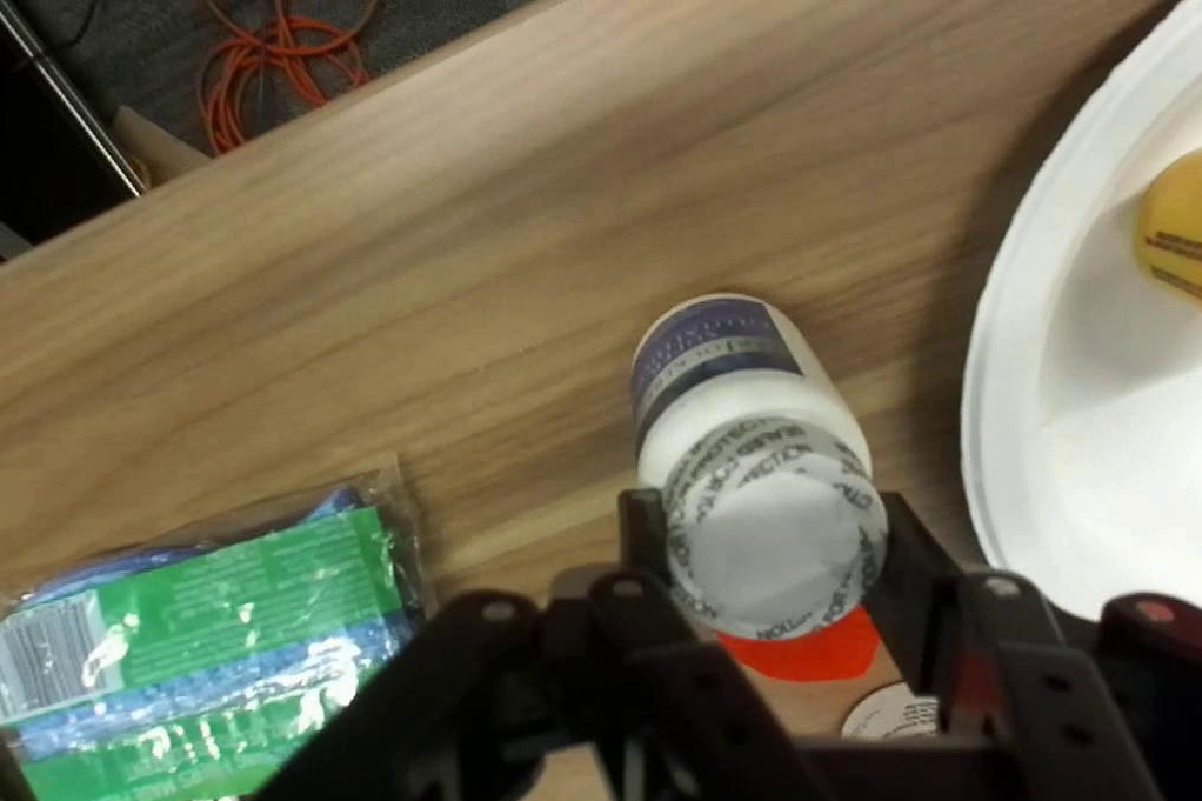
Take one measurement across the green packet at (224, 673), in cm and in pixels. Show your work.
Real span ≈ 11.7 cm
Endpoints: (6, 739), (408, 618)
Span in pixels = √((408 − 6)² + (739 − 618)²) = 420 px
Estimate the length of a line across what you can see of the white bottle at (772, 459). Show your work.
Real span ≈ 3.9 cm
Endpoints: (664, 492), (862, 433)
Span in pixels = √((862 − 664)² + (492 − 433)²) = 207 px
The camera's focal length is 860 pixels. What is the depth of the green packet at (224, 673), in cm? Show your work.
Depth = focal length × real span ÷ span in pixels = 860 × 11.7 ÷ 420 = 24.0 cm
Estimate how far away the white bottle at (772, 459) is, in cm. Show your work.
Depth = focal length × real span ÷ span in pixels = 860 × 3.9 ÷ 207 = 16.2 cm
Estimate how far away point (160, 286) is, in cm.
22.3
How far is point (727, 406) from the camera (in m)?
0.16
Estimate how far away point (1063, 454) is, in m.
0.24
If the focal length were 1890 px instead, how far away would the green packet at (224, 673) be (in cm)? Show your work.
Depth = focal length × real span ÷ span in pixels = 1890 × 11.7 ÷ 420 = 52.6 cm
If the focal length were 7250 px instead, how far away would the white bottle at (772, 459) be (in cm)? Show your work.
Depth = focal length × real span ÷ span in pixels = 7250 × 3.9 ÷ 207 = 136.6 cm
